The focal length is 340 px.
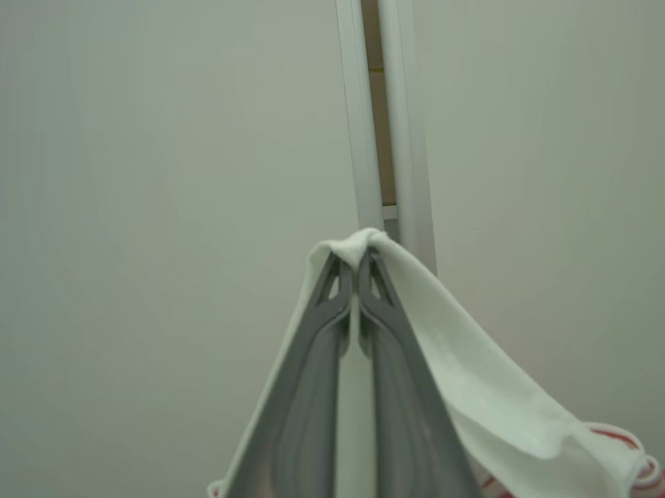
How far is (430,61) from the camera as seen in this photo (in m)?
0.345

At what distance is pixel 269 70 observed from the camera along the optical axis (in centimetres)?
33.1

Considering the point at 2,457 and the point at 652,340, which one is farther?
the point at 652,340

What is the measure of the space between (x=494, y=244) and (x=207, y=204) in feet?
1.078

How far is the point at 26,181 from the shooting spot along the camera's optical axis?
315 millimetres

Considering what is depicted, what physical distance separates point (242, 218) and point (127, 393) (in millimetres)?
211

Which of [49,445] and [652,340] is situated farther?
[652,340]

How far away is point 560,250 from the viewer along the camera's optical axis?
41.8 cm

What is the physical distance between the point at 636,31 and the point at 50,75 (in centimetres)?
63.3

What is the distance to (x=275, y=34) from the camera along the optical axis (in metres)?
0.328

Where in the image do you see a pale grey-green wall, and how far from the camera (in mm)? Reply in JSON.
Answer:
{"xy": [73, 207], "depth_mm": 323}

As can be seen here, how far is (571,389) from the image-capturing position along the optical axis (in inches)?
16.46

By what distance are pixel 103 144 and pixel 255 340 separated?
24.1 centimetres

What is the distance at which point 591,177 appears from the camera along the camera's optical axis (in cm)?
42.4

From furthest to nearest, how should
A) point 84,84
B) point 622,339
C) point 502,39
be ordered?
point 622,339 → point 502,39 → point 84,84

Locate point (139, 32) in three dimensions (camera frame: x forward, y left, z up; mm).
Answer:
(312, 183, 206)

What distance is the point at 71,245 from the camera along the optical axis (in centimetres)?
32.6

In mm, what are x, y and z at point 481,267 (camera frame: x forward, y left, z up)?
(396, -178, -21)

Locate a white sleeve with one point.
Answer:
(497, 401)
